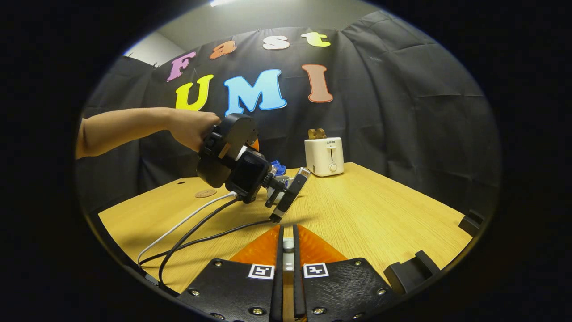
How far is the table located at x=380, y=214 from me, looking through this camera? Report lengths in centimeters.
22.3 cm from the camera.
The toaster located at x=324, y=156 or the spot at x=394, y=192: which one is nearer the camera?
It's the spot at x=394, y=192.
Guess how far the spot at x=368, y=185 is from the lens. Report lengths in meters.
Around 0.385 m.
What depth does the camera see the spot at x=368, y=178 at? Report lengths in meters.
The depth is 0.456 m.
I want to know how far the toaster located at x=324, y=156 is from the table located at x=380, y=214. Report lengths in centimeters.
Around 34.3 cm.
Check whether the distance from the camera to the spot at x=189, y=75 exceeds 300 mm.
yes
